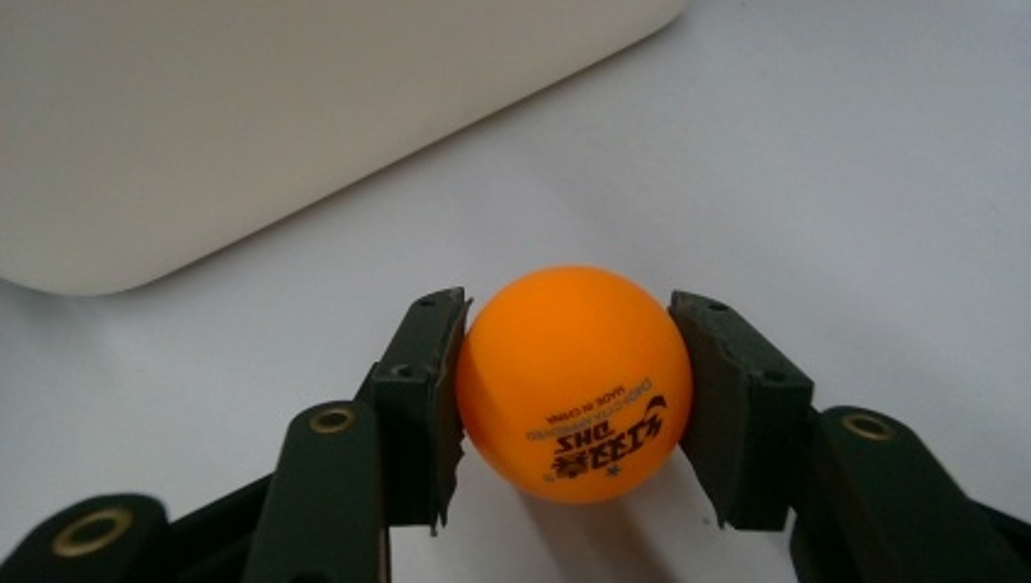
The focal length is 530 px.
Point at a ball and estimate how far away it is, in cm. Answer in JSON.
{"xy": [575, 385], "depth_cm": 6.3}
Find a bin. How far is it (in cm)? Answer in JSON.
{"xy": [302, 110], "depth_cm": 13.3}
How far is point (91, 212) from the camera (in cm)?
12.3
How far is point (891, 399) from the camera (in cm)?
11.9
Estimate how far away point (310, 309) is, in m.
0.147
